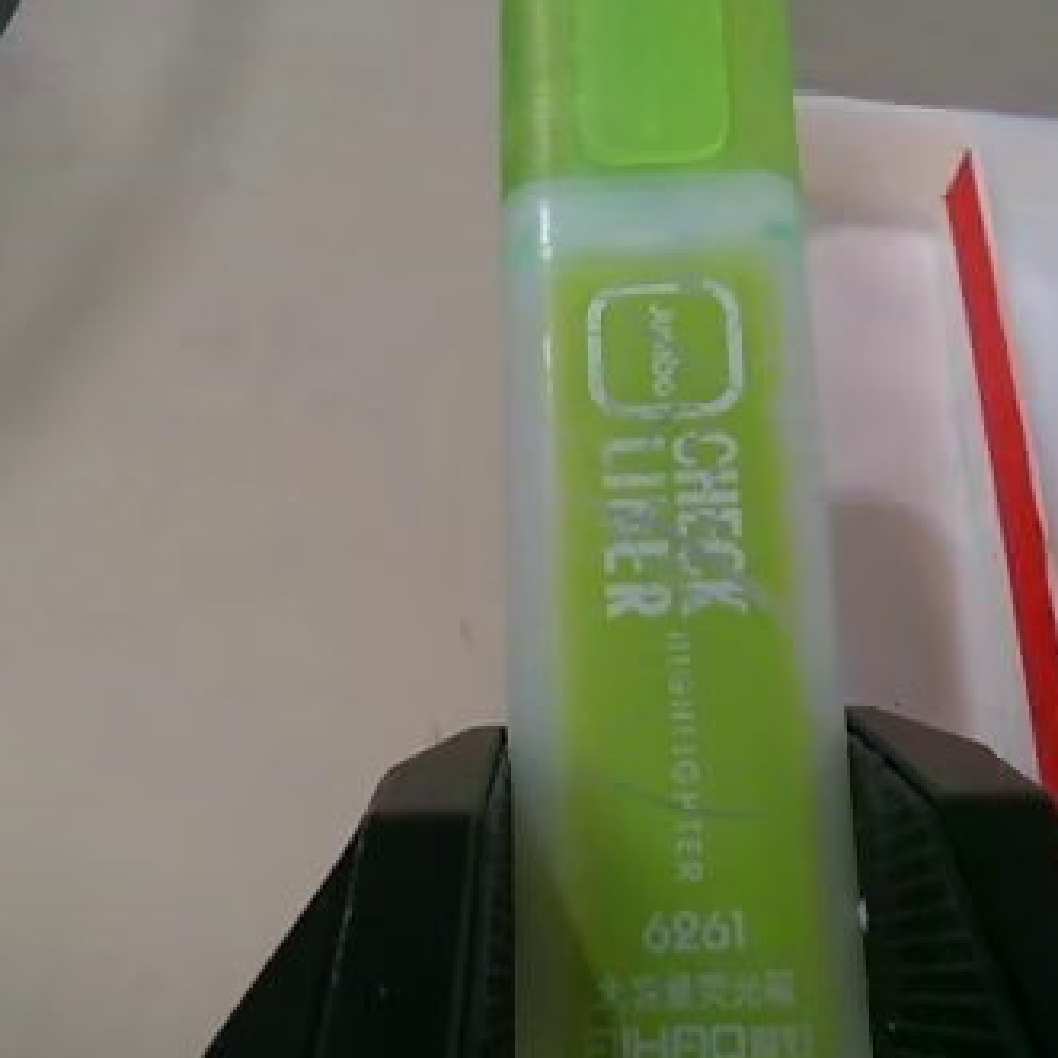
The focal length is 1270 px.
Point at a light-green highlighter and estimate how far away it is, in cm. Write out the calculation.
Position in the image: (669, 529)
Endpoints: (513, 551), (823, 546)
Apparent span = sqrt((823 - 513)^2 + (551 - 546)^2) = 310 px
True span: about 2.3 cm
Distance from the camera = focal length * true span / apparent span = 1270 * 2.3 / 310 = 9.4 cm
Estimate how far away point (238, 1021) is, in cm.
6.8
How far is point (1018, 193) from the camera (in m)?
0.18
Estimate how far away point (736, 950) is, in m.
0.09
